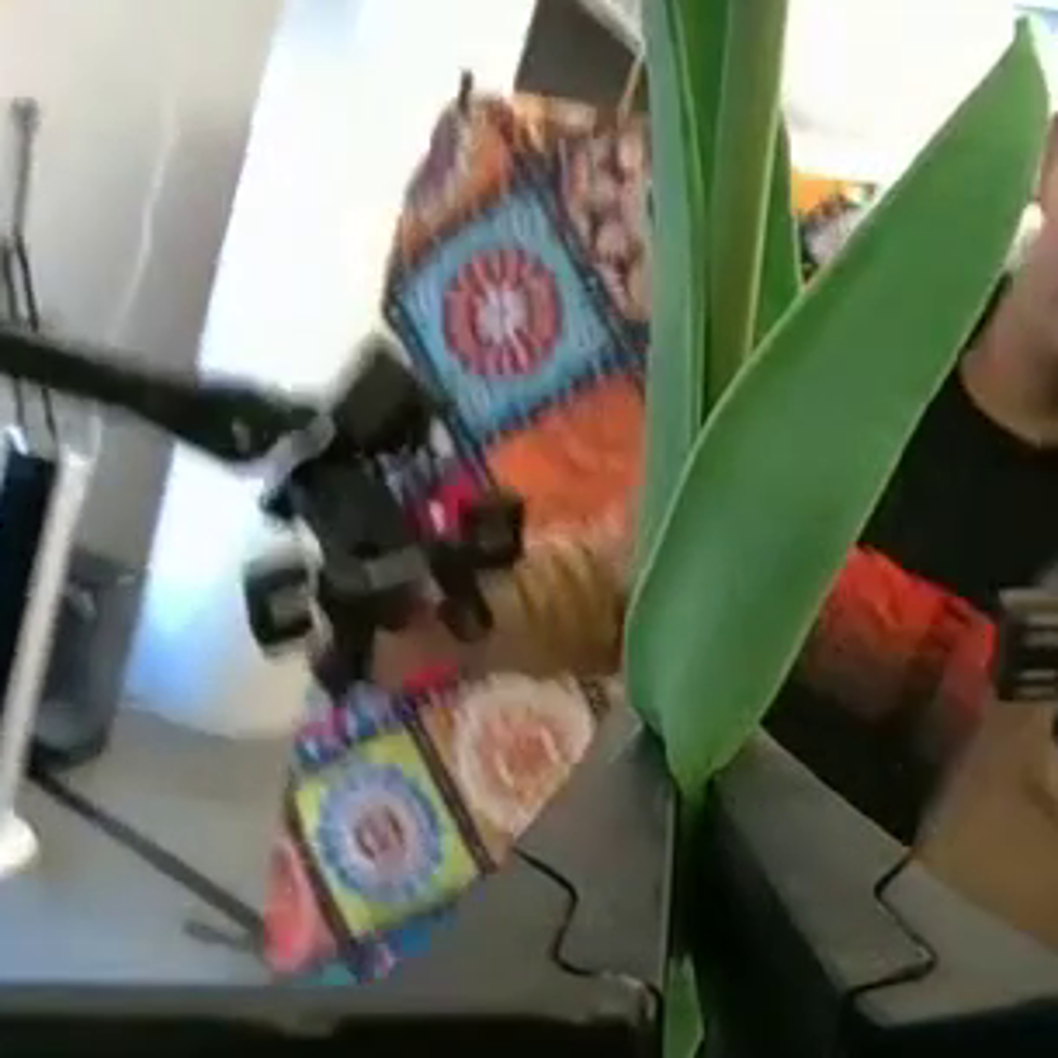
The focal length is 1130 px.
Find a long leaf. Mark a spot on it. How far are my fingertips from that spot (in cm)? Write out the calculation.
Where the fingertips would meet: pixel (683, 762), depth ≈ 11.0 cm
Long leaf: pixel (796, 452), depth ≈ 9.4 cm
Ahead = object depth - fingertip depth = 9.4 - 11.0 = -1.6 cm
Right of the fingertips ≈ 0.8 cm
Down from the fingertips ≈ -2.9 cm
Straight-line distance = √(ahead² + right² + down²) = √((-1.6)² + 0.8² + (-2.9)²) = 3.4 cm
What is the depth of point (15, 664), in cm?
249.2
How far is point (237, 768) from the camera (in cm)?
334.7
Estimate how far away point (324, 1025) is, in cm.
3.4
